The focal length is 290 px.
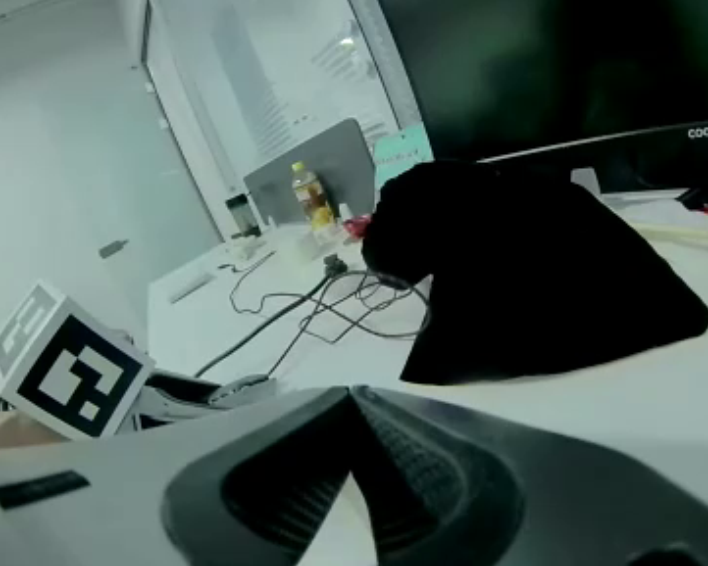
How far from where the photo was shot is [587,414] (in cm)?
15.0

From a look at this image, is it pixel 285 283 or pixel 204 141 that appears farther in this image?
pixel 204 141

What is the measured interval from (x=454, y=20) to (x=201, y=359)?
552mm

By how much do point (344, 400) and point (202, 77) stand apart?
5.465 feet

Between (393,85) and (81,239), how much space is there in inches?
101.40

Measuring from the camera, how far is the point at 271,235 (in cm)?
106.0

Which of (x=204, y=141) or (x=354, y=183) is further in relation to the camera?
(x=204, y=141)

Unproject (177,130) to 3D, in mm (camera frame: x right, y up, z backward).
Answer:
(-1384, 1159, -1913)

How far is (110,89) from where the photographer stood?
1.662m

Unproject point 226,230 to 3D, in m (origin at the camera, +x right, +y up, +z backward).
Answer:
(-1.004, 0.402, -2.197)

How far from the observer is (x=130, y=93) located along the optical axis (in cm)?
175.1

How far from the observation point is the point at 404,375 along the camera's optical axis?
244mm

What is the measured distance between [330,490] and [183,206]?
2.609 meters

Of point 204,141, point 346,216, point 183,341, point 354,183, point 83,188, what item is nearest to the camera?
point 183,341

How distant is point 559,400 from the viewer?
0.167 meters

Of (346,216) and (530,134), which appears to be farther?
(346,216)

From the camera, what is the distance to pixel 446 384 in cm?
22.0

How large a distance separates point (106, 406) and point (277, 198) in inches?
39.83

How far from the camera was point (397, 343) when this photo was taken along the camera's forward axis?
0.287 meters

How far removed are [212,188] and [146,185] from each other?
2.163ft

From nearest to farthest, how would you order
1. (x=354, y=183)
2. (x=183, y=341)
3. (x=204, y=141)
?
(x=183, y=341) → (x=354, y=183) → (x=204, y=141)

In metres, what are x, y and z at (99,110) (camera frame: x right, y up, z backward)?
(-2.033, 1.301, -1.661)

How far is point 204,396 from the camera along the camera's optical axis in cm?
26.1
